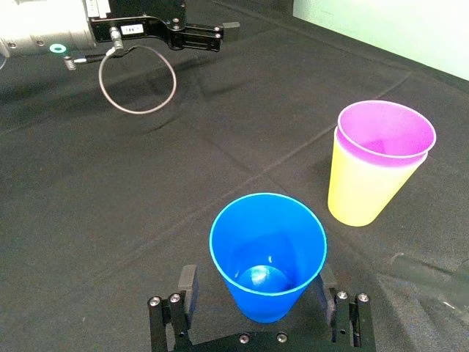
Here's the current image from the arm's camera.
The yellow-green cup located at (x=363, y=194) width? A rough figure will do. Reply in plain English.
Best guess: 63 millimeters.
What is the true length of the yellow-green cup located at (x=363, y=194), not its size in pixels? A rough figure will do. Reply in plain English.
It's 98 millimeters long.
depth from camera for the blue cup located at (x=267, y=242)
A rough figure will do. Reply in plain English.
Around 207 millimeters.
